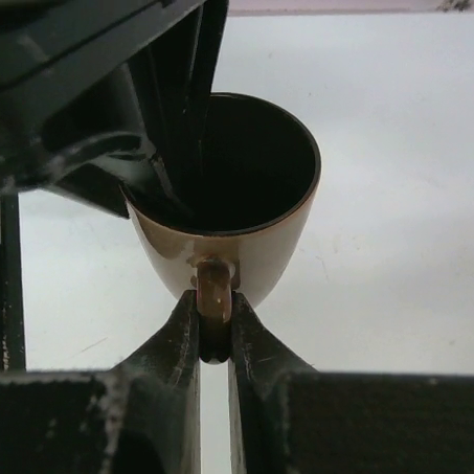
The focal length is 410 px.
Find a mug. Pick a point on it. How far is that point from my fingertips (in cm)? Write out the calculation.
Where the fingertips would meet: pixel (215, 300), depth: about 14.9 cm
Mug: pixel (250, 204), depth: about 18.3 cm
Ahead = object depth - fingertip depth = 18.3 - 14.9 = 3.4 cm
Right of the fingertips: about 1.5 cm
Down from the fingertips: about -3.9 cm
Total distance = sqrt(ahead^2 + right^2 + down^2) = sqrt(3.4^2 + 1.5^2 + (-3.9)^2) = 5.4 cm
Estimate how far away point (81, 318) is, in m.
0.389
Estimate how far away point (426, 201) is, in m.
0.497
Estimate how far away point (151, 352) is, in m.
0.090
